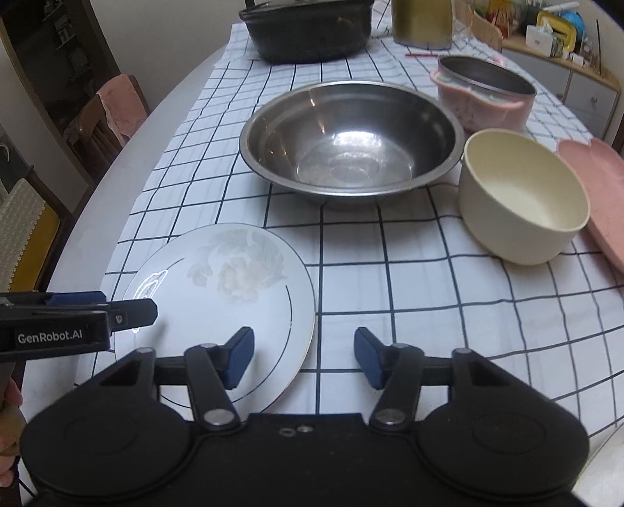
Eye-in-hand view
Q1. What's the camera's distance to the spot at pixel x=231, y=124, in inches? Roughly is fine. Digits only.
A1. 13

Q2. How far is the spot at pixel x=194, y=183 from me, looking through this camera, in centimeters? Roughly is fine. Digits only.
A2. 28

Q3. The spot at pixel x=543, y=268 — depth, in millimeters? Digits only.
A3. 171

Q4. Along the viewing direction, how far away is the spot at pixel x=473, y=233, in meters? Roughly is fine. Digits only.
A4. 0.19

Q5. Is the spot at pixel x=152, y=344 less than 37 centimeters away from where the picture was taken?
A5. yes

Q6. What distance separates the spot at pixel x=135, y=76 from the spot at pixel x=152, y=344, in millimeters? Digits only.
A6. 1161

